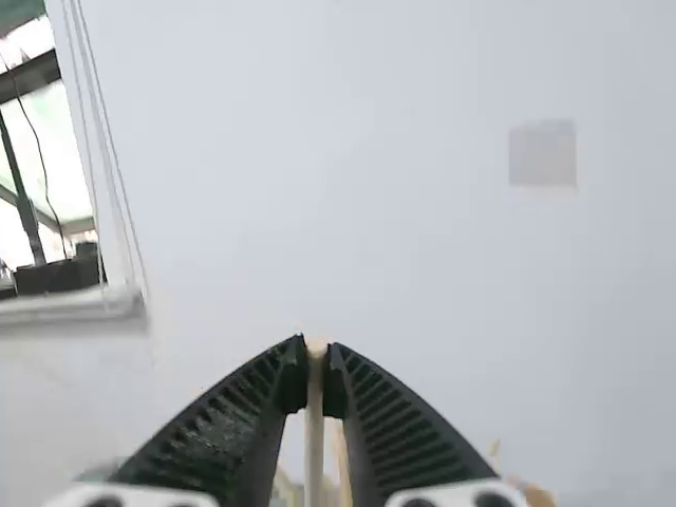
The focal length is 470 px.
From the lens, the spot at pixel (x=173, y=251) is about 64 cm away.
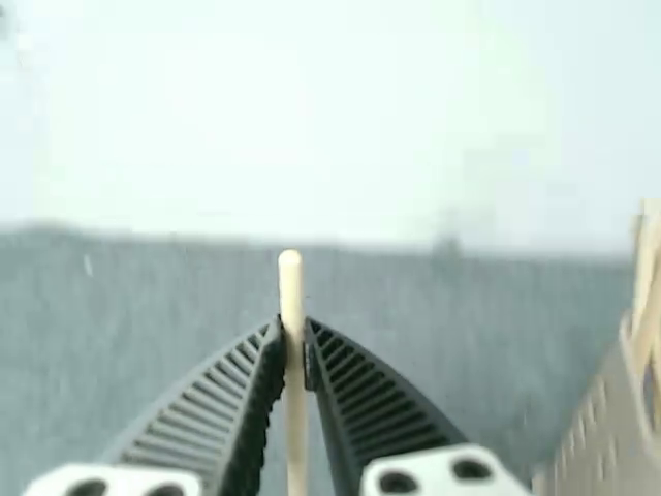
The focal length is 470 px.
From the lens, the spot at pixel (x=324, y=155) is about 42 cm away.
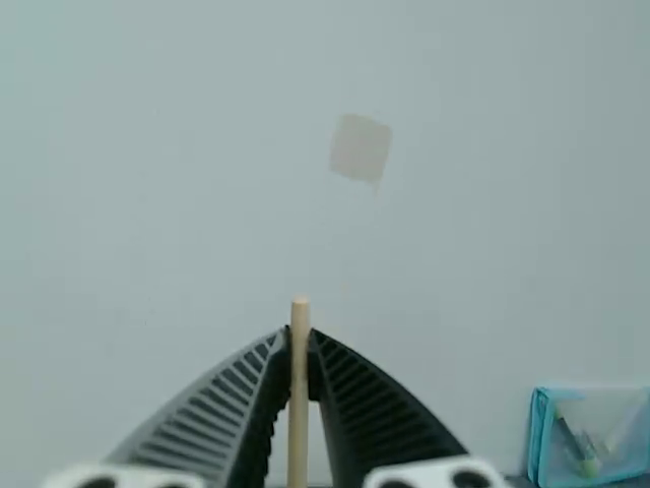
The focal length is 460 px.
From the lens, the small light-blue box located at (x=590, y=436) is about 61 cm away.
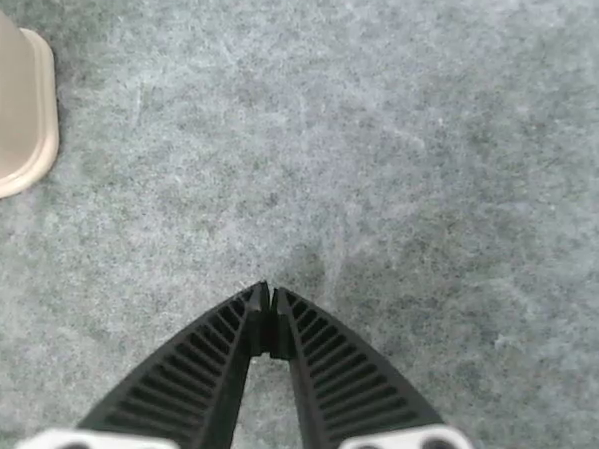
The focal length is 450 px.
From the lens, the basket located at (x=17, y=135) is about 15 cm away.
